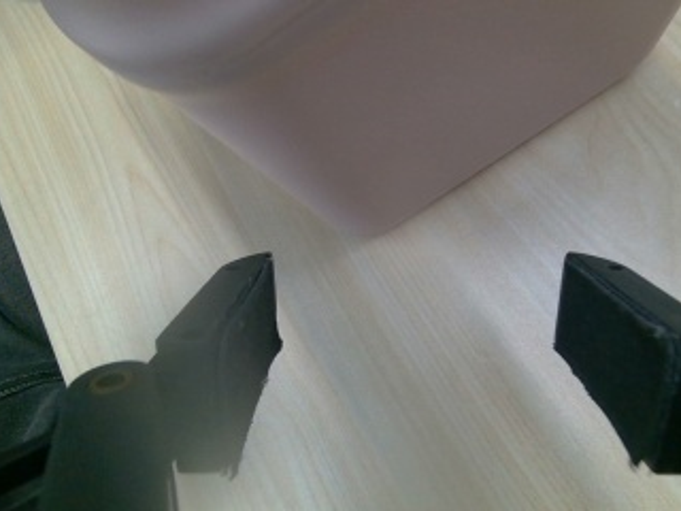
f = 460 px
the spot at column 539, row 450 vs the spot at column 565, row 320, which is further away The spot at column 539, row 450
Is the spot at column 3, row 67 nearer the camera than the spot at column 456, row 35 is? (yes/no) No
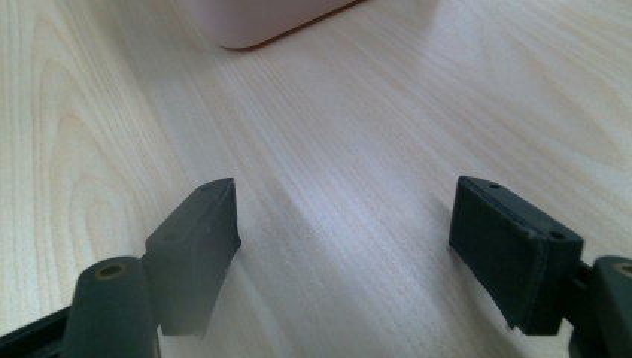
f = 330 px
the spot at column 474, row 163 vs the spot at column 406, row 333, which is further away The spot at column 474, row 163
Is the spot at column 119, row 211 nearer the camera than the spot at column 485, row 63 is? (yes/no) Yes
